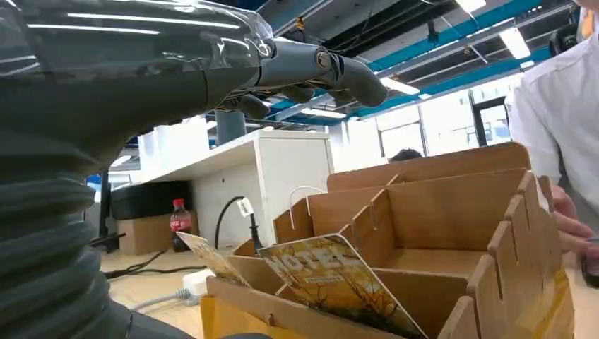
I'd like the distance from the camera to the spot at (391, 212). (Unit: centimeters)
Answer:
approx. 23.8 centimeters
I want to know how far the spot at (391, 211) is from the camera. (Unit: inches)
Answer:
approx. 9.4 inches
